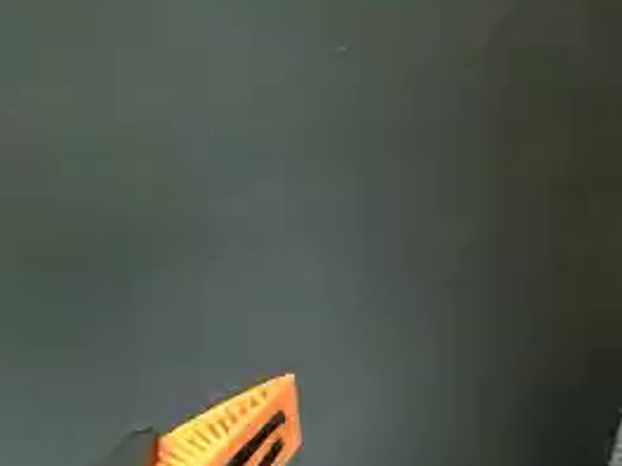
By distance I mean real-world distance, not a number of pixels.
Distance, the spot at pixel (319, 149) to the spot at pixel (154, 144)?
Between the spot at pixel (319, 149) and the spot at pixel (154, 144), the distance is 8.7 centimeters.
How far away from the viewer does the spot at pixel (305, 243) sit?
In this image, the depth of the spot at pixel (305, 243) is roughly 39.2 centimeters.
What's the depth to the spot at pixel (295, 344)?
Looking through the camera, the spot at pixel (295, 344) is about 44.2 centimeters away.
